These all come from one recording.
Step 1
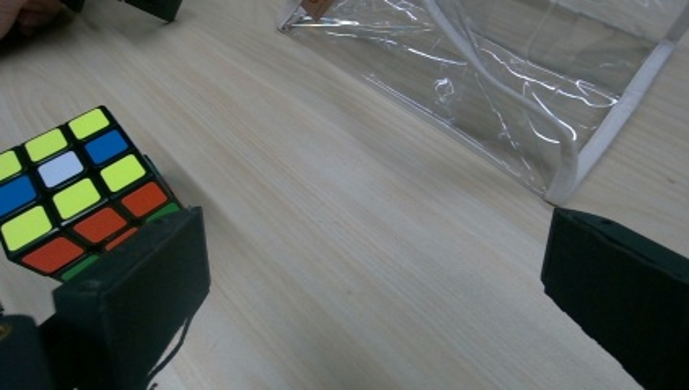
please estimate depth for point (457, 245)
7 inches.
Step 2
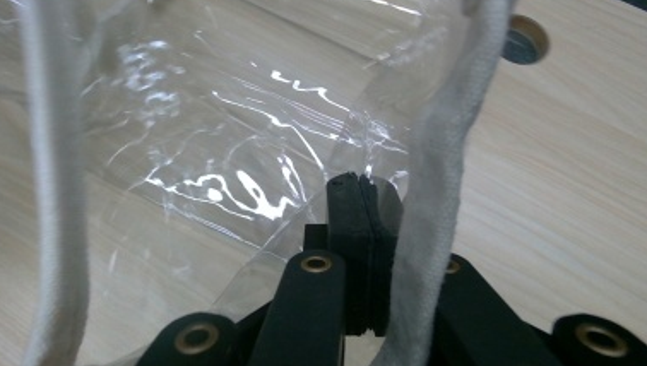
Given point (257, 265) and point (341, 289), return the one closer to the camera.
Point (341, 289).
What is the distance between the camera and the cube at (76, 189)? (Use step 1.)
5 inches.
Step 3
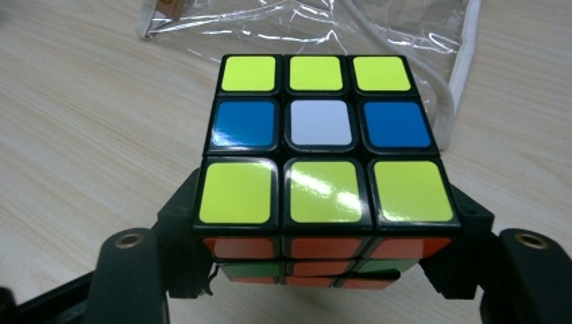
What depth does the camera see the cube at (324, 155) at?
3 inches.
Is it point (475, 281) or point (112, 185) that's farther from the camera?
Point (112, 185).
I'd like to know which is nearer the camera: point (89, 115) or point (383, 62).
Point (383, 62).
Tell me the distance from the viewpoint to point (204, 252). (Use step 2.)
9 inches.
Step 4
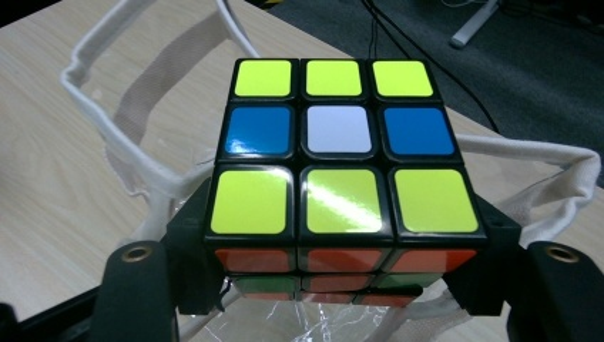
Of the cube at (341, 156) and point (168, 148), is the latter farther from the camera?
Yes.
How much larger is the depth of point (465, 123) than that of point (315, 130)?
12 inches.
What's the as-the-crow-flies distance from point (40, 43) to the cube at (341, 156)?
20 inches.
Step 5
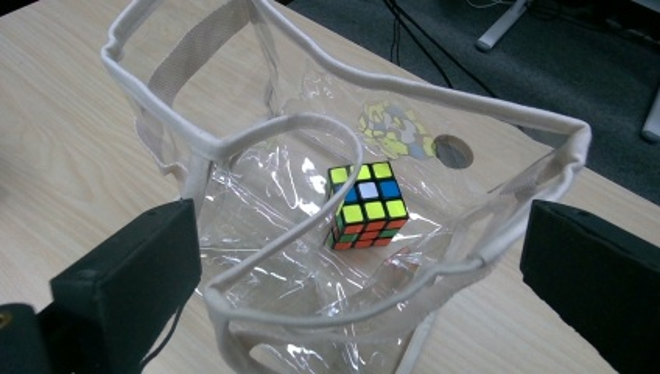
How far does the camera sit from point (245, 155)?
14 inches.
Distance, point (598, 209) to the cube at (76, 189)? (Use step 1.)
10 inches.
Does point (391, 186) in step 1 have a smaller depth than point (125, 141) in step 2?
Yes.
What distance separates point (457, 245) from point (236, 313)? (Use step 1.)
5 inches.
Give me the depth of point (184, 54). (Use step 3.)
9 inches.
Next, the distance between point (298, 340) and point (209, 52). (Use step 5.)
9 inches.
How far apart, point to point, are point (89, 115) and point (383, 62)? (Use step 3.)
8 inches.
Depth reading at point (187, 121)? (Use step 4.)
14 inches.
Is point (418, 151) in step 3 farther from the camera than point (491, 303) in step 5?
No.
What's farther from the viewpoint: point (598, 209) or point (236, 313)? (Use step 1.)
Point (598, 209).
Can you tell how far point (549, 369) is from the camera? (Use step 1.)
6 inches.
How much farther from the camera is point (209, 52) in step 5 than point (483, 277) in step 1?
2 inches.
